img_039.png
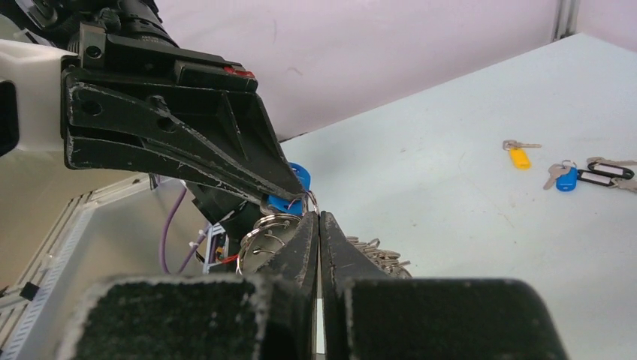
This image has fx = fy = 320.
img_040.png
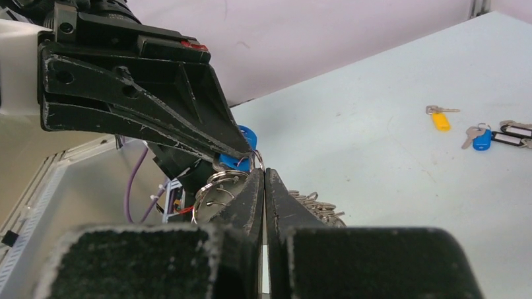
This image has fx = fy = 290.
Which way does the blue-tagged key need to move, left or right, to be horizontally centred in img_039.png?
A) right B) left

B

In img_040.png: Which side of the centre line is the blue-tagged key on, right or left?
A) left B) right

B

